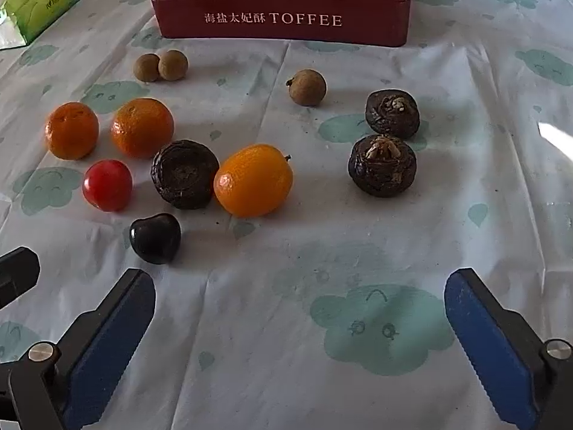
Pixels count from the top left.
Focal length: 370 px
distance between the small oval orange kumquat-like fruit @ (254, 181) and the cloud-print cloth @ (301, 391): 4 inches
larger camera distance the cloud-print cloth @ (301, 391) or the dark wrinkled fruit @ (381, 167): the dark wrinkled fruit
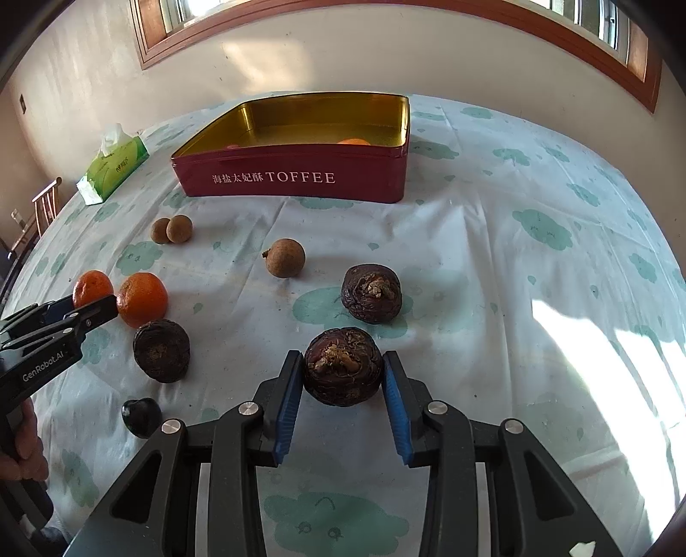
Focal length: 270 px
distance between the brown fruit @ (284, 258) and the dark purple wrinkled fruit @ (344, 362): 3 inches
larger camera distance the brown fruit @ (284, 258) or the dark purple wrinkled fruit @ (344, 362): the brown fruit
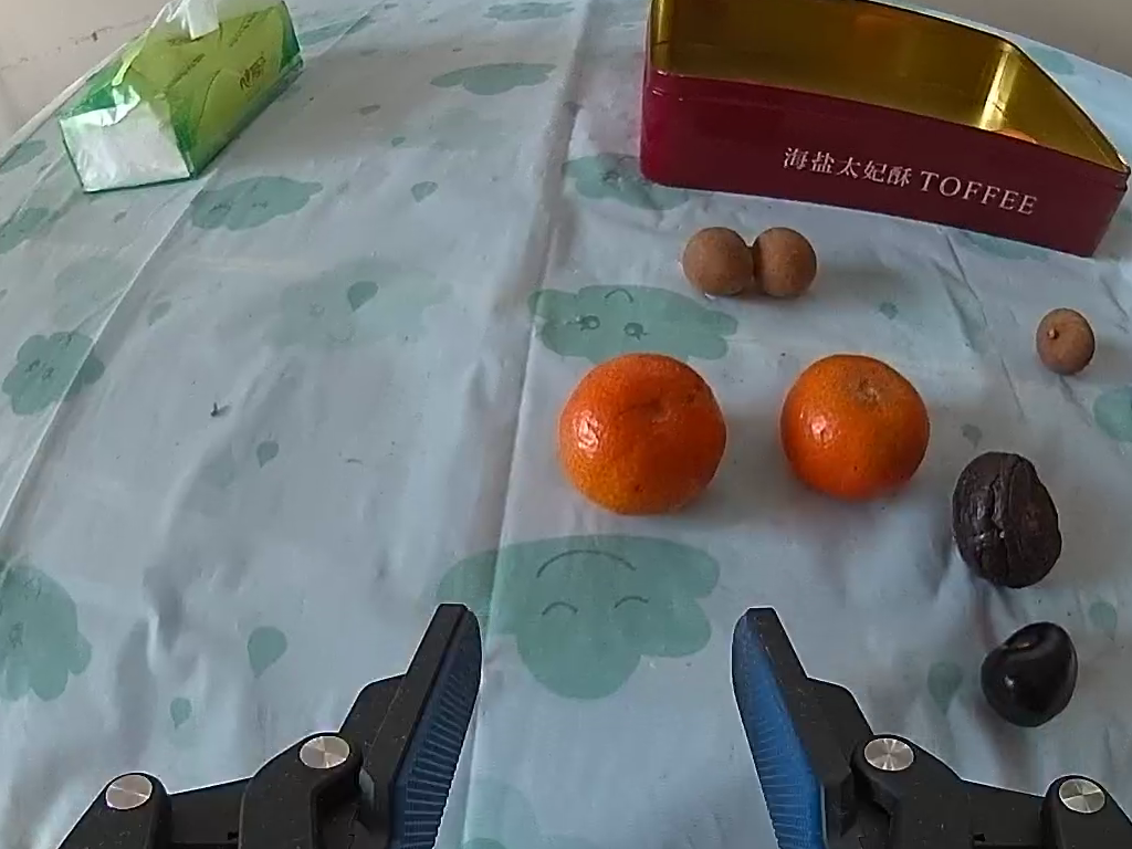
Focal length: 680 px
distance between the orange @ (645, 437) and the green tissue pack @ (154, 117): 12 inches
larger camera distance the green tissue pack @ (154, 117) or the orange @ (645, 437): the green tissue pack
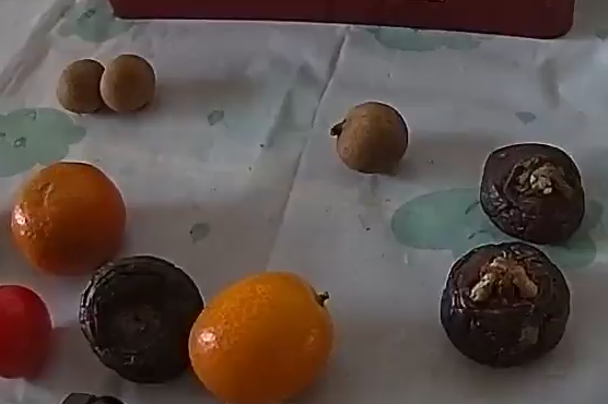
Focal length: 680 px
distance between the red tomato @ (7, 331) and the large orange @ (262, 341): 3 inches
